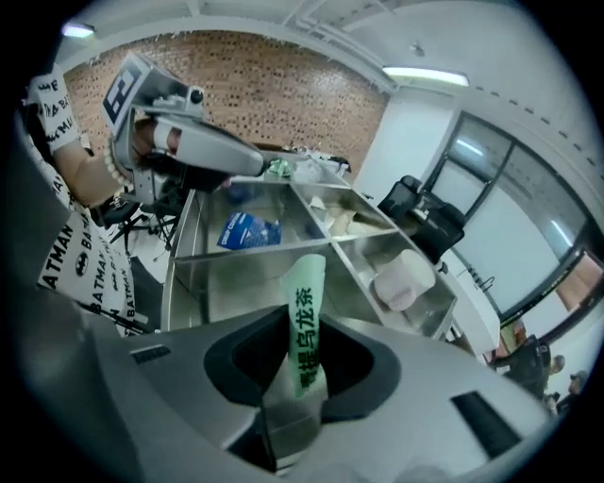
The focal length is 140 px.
At what distance from the camera does the slim pale green sachet at 304,324 appear?
Answer: 9.1 cm
Is the blue packet at 248,229 less than 10 cm out from the lens?
Answer: no
what is distance between the blue packet at 248,229 and the slim pale green sachet at 304,324
Answer: 23.6 cm
Say the depth of the point at 370,118.
Answer: 209.3 cm
How far is the point at 286,120 from where the picture was taken?
Answer: 182.7 cm
Figure out the depth difference between the point at 334,163 and the closer point at 194,244
Answer: 195.8 cm
